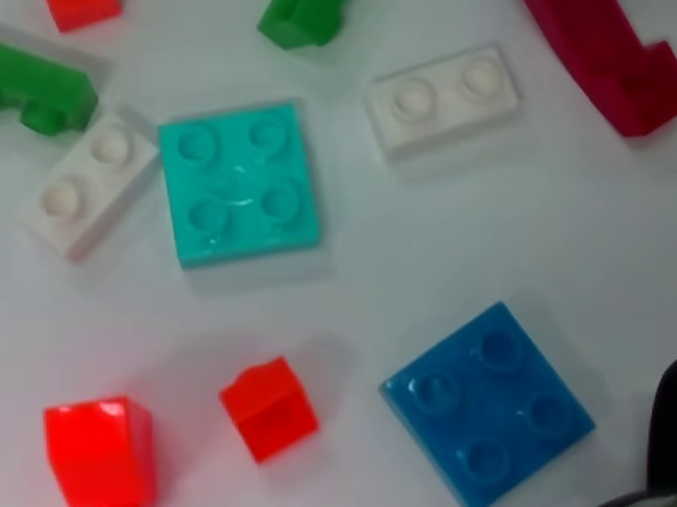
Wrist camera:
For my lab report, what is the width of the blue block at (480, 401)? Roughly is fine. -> about 3 centimeters
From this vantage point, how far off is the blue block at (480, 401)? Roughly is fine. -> about 21 centimeters
